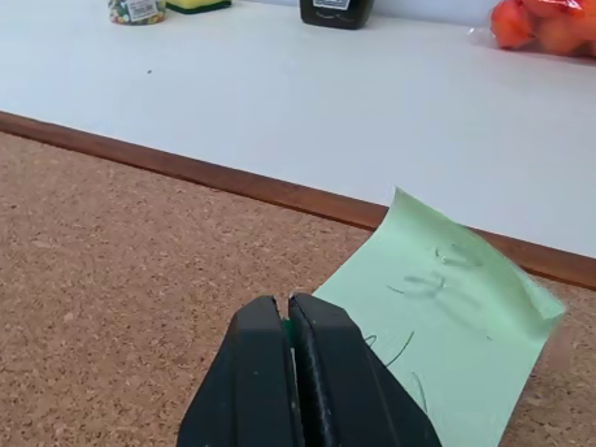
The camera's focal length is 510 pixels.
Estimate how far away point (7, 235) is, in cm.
20.6
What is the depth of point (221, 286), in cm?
18.1
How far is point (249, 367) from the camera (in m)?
0.073
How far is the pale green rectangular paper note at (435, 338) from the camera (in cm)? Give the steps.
Real span: about 6.1 cm
Edge pixels: (343, 265), (515, 403)
Apparent span = sqrt((515 - 343)^2 + (403 - 265)^2) = 221 px
Depth = focal length * real span / apparent span = 510 * 6.1 / 221 = 14.1 cm
